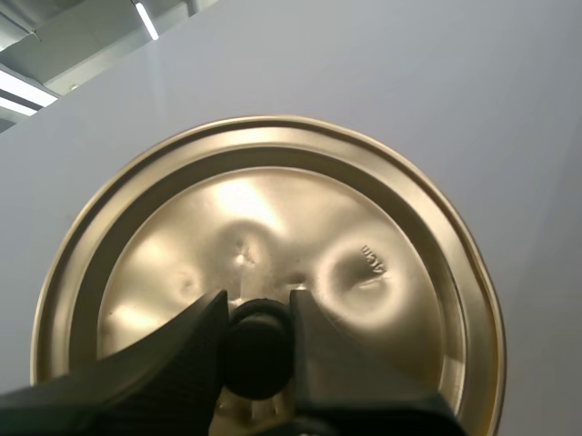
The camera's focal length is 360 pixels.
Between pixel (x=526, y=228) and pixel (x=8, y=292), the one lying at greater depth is pixel (x=526, y=228).
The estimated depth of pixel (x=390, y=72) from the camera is 400 mm.
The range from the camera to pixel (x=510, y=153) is 433 mm.
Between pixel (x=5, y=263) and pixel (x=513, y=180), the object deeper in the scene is pixel (x=513, y=180).
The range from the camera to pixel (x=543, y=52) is 427 mm.
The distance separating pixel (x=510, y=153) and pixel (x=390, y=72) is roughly 182 mm.
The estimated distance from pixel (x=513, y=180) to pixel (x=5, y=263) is 575 mm.
